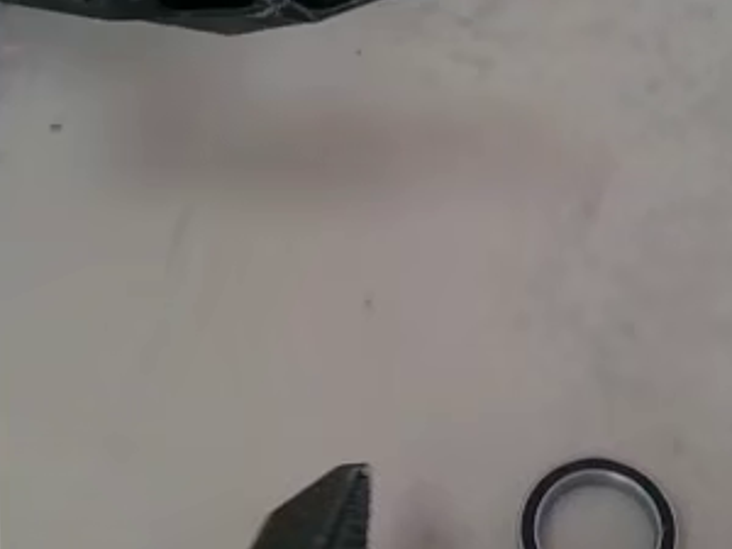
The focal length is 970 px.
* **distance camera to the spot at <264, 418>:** 0.134 m
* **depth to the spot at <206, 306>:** 0.147 m
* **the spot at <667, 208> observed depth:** 0.144 m
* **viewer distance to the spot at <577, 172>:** 0.150 m
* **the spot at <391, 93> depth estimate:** 0.165 m
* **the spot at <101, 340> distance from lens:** 0.146 m
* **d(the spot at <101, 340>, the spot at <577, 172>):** 0.076 m
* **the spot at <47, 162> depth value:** 0.167 m
